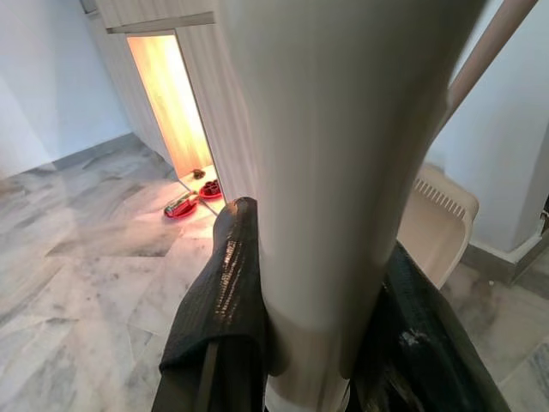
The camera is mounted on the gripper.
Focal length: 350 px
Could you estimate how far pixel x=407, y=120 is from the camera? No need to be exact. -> 6 cm
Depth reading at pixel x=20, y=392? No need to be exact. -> 95 cm
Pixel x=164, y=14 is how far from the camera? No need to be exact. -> 102 cm
